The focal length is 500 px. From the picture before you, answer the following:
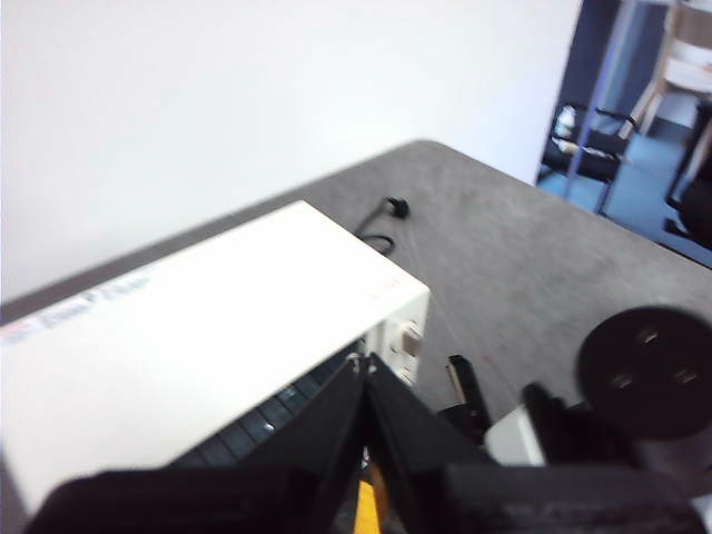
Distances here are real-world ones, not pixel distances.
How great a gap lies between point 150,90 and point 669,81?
2834 mm

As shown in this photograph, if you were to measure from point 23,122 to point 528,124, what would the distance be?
4.424 feet

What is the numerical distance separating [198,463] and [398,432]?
48.2 centimetres

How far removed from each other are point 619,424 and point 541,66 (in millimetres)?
1440

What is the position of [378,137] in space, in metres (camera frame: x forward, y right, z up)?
(1.135, 0.031, 0.293)

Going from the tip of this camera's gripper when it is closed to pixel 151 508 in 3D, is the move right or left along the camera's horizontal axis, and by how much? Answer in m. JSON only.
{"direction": "left", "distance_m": 0.022}

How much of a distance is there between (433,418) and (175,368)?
0.359 metres

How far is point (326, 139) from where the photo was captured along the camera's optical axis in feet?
3.379

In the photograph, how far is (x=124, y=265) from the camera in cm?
82.5

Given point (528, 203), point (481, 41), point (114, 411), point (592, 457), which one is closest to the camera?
point (592, 457)

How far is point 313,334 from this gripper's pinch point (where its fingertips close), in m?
0.316

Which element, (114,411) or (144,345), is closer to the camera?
(114,411)

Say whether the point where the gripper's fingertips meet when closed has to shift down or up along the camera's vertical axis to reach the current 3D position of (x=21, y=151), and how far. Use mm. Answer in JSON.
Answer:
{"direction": "up", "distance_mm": 178}

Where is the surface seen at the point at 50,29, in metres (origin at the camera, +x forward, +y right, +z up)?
(0.617, -0.385, 0.292)

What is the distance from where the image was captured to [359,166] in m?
1.101

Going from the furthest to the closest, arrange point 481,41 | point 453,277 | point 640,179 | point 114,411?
point 640,179 > point 481,41 > point 453,277 > point 114,411

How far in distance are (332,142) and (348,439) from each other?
99.6 cm

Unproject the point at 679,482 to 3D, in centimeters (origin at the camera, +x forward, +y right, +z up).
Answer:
(22.0, 13.7, -9.4)

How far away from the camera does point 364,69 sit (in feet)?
3.303

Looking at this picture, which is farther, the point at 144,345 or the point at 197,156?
the point at 197,156

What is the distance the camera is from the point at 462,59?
1.196m

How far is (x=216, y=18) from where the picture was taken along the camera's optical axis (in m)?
0.753

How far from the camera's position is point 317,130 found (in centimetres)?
100.2

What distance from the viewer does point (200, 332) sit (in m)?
0.438

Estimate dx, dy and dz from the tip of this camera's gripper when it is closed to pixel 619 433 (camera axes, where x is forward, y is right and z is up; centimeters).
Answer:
(8.6, 10.9, -4.5)

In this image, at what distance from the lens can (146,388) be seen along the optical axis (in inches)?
15.35
